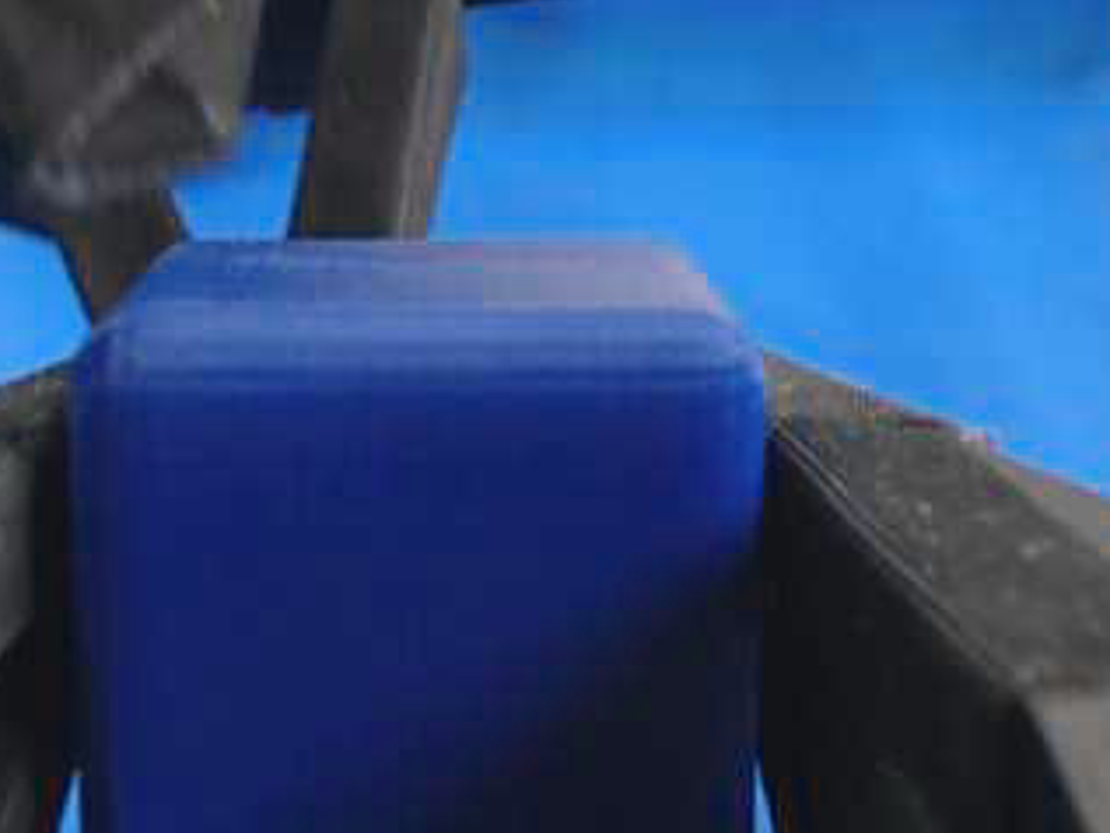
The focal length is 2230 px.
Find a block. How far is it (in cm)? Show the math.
Pixel: (418, 593)
Edge pixels: (75, 600), (754, 600)
Apparent size = 754 − 75 = 679 px
True size ≈ 4.4 cm
Depth = focal length × true size ÷ apparent size = 2230 × 4.4 ÷ 679 = 14.5 cm
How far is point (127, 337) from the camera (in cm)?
14.2
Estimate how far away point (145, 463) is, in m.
0.141
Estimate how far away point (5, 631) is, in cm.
13.7
